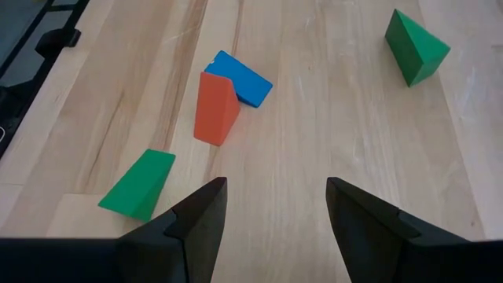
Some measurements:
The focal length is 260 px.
Someone faces the lens and wants the green block at x=420, y=50. Starting from the red wedge block at x=217, y=111, which way should they reach, their right or left? Answer: left
Suppose this photo were printed on window glass so it reads correctly from indoors. Seen from indoors, is the red wedge block at x=217, y=111 to the right or left of the green block at x=420, y=50? Answer: left
